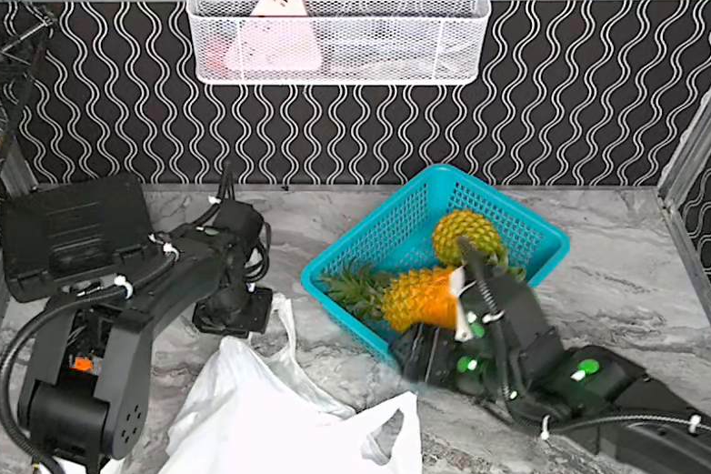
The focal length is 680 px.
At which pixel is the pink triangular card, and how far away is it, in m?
(279, 35), 0.905 m
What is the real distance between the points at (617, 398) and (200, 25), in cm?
65.6
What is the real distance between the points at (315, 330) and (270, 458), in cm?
27.5
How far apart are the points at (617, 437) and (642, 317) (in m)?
0.593
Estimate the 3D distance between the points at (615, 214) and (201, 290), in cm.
81.7
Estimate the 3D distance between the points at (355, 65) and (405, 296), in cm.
32.1
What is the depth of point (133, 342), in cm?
55.4
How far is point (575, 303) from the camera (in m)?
1.081
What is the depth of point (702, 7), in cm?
100.2
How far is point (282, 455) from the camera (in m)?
0.807
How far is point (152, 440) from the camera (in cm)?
93.2
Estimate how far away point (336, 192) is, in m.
1.241
